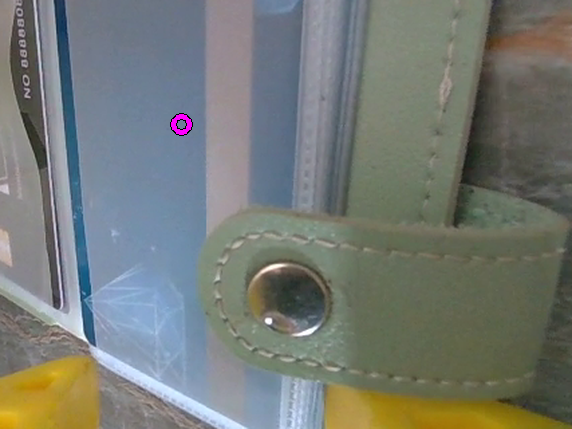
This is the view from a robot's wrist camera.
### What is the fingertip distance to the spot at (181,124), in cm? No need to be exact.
5 cm

